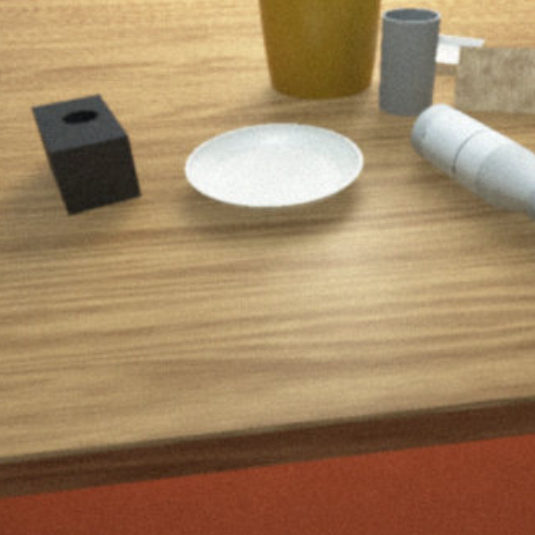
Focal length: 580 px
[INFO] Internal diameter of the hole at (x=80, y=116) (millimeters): 27 millimeters
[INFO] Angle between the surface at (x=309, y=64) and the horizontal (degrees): 85 degrees
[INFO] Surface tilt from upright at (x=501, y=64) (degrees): 24 degrees
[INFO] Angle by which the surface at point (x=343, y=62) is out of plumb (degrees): 5 degrees
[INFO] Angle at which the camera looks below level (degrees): 37 degrees
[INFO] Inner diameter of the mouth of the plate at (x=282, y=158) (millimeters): 133 millimeters
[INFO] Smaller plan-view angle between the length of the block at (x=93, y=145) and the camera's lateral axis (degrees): 65 degrees
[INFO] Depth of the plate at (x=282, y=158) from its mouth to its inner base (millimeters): 14 millimeters
